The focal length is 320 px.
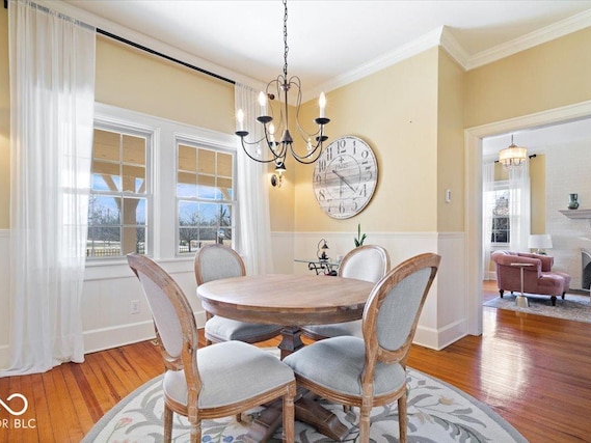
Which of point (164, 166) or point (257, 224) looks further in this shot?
point (257, 224)

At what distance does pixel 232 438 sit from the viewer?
1700 millimetres

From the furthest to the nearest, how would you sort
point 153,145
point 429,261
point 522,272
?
point 522,272, point 153,145, point 429,261

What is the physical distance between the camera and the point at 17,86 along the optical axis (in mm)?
2367

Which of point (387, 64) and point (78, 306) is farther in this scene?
point (387, 64)

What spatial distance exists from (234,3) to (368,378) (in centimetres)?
282

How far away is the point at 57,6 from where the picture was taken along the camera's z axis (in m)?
2.55

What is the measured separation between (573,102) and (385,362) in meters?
2.95

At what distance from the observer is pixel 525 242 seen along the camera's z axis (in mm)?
6938

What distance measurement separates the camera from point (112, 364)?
254 cm

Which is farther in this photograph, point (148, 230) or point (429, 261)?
point (148, 230)

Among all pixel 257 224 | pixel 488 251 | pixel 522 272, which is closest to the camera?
pixel 257 224

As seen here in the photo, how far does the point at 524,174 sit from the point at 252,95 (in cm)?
627

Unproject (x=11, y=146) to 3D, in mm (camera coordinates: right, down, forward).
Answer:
(-2126, -560, 2350)

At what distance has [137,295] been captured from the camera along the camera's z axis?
306 cm

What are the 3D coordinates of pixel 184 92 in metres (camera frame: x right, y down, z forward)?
(-1.19, -1.37, 3.40)

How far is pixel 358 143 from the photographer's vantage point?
12.0 feet

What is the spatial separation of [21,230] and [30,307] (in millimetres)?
588

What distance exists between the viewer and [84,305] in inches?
108

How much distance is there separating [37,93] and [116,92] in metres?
0.63

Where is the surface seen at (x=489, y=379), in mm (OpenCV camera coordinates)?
(1439, 1173, 2433)

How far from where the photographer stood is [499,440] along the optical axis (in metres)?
1.71

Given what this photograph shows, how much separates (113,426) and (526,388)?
2.66 m
